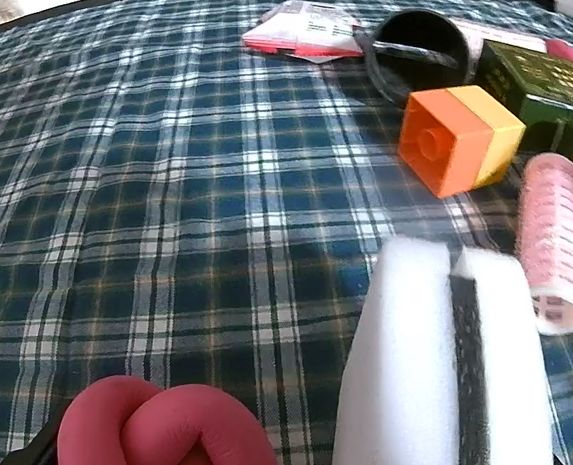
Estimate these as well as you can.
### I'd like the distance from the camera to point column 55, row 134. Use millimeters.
199

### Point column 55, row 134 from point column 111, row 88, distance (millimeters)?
46

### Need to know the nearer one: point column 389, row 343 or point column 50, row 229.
point column 389, row 343

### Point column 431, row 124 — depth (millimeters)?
157

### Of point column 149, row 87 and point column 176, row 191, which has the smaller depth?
point column 176, row 191

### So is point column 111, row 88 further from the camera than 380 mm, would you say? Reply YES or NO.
NO

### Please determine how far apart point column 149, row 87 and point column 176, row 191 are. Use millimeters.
92

